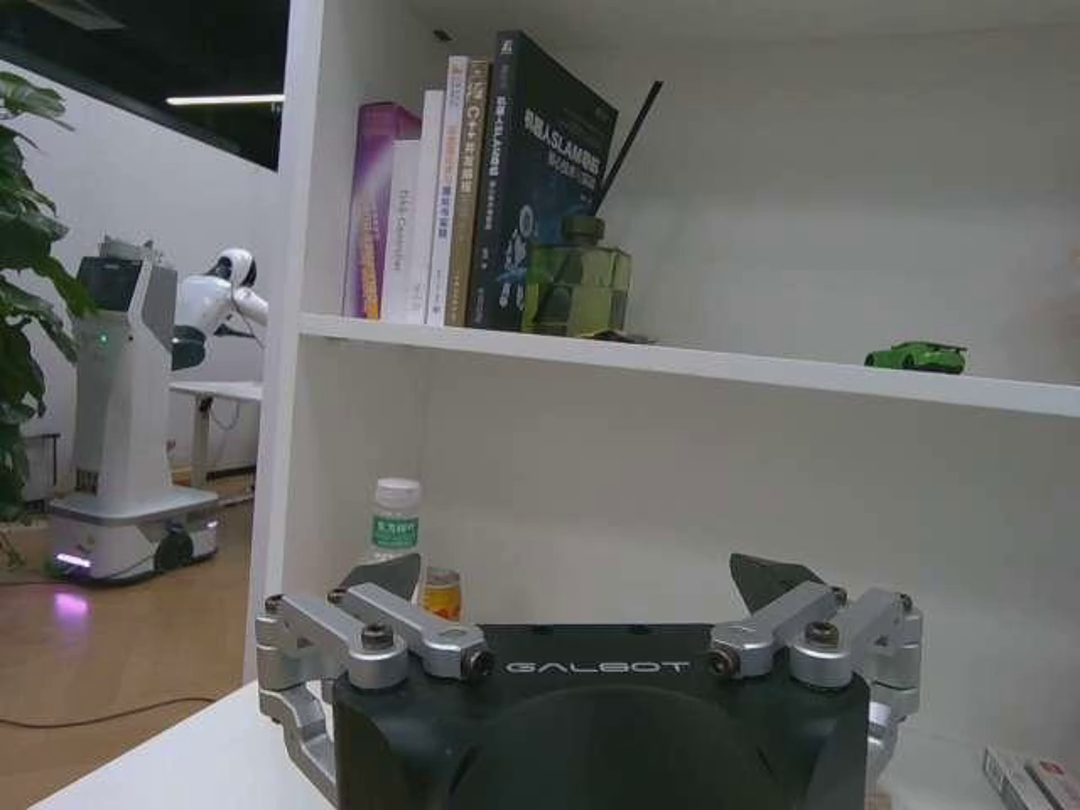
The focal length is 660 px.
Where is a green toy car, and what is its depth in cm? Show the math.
Position in the image: (917, 358)
Edge pixels: (870, 352), (966, 360)
Apparent span = √((966 - 870)² + (360 - 352)²) = 96 px
Real span ≈ 7.1 cm
Depth = focal length · real span / apparent span = 660 · 7.1 / 96 = 48.8 cm
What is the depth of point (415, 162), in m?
0.61
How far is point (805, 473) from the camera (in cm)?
67.5
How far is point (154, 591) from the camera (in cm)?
260.7
